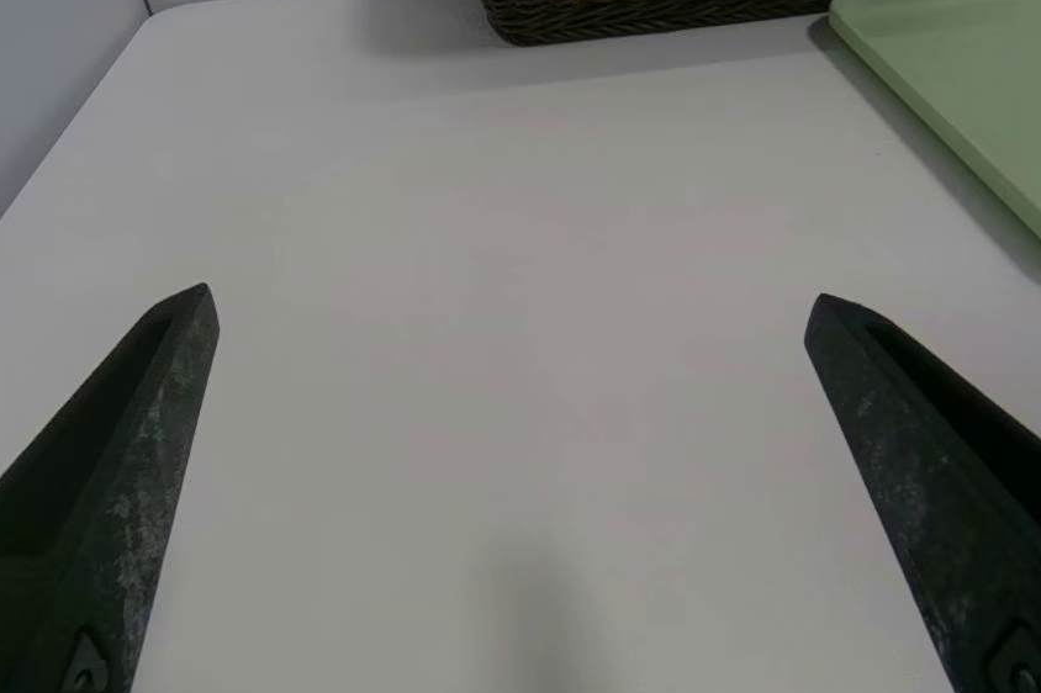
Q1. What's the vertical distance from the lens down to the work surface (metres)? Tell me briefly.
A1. It's 0.183 meters up.

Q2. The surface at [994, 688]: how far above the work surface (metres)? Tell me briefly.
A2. It's 0.097 meters up.

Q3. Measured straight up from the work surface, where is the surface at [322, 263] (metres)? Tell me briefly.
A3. It's 0.000 meters up.

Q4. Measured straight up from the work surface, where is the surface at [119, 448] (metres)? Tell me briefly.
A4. Its height is 0.123 meters.

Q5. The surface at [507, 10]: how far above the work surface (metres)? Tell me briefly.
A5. It's 0.024 meters up.

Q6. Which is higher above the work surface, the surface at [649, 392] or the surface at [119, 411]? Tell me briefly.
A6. The surface at [119, 411] is higher.

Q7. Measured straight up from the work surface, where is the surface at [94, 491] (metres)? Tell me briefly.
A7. It's 0.124 meters up.

